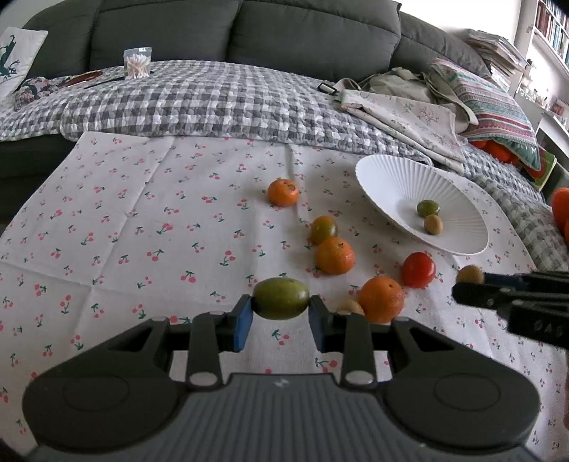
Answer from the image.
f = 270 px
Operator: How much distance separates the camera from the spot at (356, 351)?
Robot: ~73 mm
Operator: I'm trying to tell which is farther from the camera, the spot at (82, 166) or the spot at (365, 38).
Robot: the spot at (365, 38)
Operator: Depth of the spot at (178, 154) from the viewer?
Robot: ~369 mm
